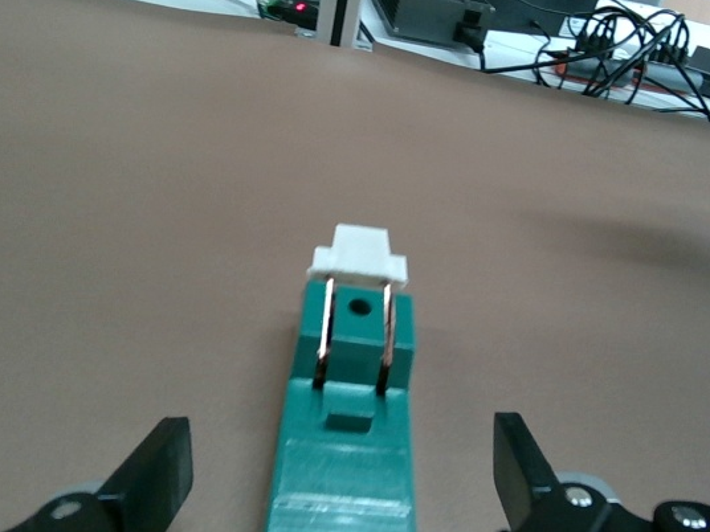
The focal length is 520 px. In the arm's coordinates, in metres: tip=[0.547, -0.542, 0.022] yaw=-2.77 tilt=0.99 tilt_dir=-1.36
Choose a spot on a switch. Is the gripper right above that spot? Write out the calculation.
Switch: at (347, 451)
Where the gripper would land: (345, 425)
Offset right in the image ≈ 0.000 m
Offset up in the image ≈ -0.011 m
Image right, in the arm's axes = (cos(yaw), sin(yaw)) = (cos(-2.77), sin(-2.77)) = (-0.932, -0.363)
Image up, in the arm's axes = (-sin(yaw), cos(yaw)) = (0.363, -0.932)
Move = offset right × image right + offset up × image up = 0.000 × (-0.932, -0.363) + (-0.011) × (0.363, -0.932) = (-0.004, 0.010) m
Goal = tip + move = (0.547, -0.542) + (-0.004, 0.010) = (0.543, -0.532) m
Length of the move = √((-0.004)² + 0.010²) = 0.011 m
Lined up (within 0.02 m)? 0.011 < 0.02, so yes
